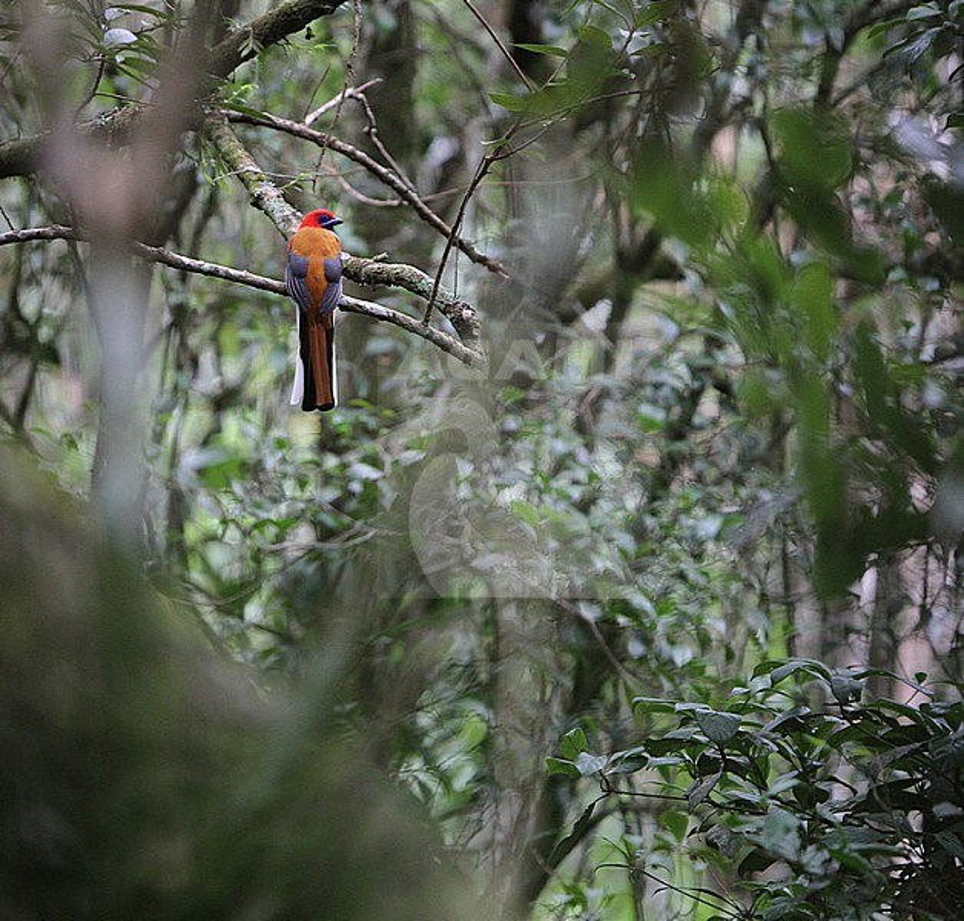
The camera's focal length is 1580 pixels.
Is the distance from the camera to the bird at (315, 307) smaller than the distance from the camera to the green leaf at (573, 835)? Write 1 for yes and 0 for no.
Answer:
0
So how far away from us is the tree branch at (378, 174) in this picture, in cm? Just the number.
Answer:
288
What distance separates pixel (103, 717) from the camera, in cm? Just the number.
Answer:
166
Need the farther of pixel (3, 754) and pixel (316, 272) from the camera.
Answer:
pixel (316, 272)
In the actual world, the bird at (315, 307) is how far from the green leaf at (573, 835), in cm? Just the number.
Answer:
94
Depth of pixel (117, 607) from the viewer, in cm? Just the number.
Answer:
170
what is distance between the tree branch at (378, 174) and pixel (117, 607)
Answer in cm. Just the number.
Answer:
137
